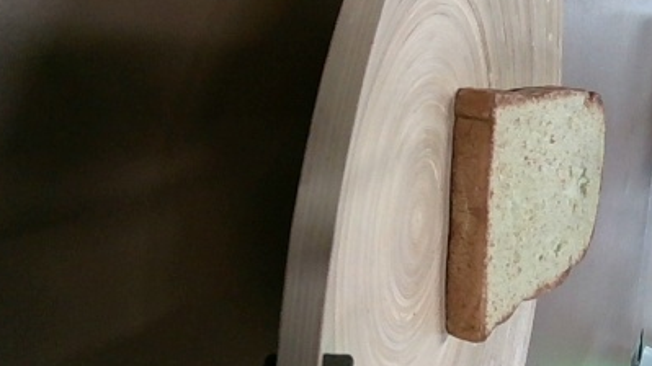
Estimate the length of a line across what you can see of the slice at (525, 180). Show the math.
Physical size ≈ 10.9 cm
Opposite edges: (519, 305), (531, 87)
Size in pixels = √((531 - 519)² + (305 - 87)²) = 218 px
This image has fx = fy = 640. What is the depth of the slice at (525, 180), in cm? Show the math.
Distance from the camera = focal length × physical size / size in pixels = 640 × 10.9 / 218 = 32.0 cm
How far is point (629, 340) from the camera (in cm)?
114.9
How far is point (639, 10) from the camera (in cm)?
79.2
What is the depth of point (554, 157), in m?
0.321
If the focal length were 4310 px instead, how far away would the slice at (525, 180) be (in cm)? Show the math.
Distance from the camera = focal length × physical size / size in pixels = 4310 × 10.9 / 218 = 215.5 cm
